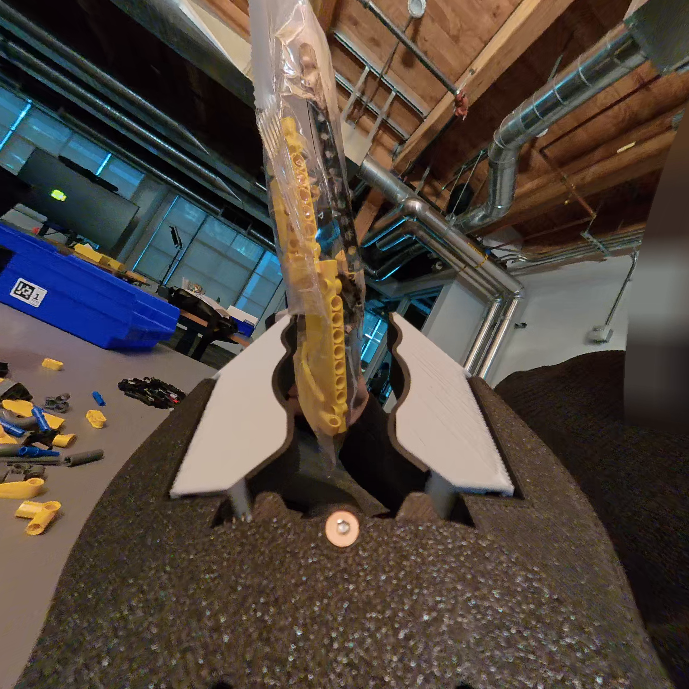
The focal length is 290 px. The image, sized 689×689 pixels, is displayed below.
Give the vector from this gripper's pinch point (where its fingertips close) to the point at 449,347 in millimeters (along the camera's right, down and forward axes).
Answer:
(1218, 54, 3202)

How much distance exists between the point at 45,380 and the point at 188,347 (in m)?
1.64

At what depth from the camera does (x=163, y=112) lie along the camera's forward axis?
153.70 inches

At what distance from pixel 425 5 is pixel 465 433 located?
2948 mm

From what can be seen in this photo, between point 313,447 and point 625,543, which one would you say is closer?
point 625,543

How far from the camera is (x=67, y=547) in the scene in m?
0.15

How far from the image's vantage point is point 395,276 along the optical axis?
16.284 feet

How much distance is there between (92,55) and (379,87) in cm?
406.7

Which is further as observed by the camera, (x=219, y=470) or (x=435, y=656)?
(x=219, y=470)

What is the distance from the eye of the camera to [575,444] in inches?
9.95

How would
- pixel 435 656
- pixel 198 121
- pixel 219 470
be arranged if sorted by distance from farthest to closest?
pixel 198 121, pixel 219 470, pixel 435 656

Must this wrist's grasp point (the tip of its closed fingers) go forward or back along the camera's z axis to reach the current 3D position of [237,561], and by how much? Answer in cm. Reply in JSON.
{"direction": "back", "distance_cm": 10.5}

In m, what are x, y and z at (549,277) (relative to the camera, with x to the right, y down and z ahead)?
(2.161, -0.704, 3.041)

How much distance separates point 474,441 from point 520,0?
298.9cm

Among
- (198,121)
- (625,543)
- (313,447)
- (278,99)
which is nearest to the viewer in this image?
(278,99)

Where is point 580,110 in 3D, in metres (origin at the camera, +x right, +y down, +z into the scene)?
(1.776, -1.760, 2.172)

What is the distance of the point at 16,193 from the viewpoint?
1638 millimetres

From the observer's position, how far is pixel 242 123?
12.385 ft

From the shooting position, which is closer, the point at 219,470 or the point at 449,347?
the point at 219,470

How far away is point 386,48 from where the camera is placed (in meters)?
2.45

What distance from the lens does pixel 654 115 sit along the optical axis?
201.7cm

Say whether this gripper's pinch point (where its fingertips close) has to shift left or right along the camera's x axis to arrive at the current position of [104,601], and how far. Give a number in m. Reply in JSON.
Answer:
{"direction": "left", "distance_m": 0.038}

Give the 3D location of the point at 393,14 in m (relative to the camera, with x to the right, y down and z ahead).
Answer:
(0.370, -2.510, 2.197)

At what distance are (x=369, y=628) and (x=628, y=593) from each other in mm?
44

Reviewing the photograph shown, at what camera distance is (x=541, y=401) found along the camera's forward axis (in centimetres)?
30.8

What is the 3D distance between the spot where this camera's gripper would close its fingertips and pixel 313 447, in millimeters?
368

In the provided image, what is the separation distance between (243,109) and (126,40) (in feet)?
4.97
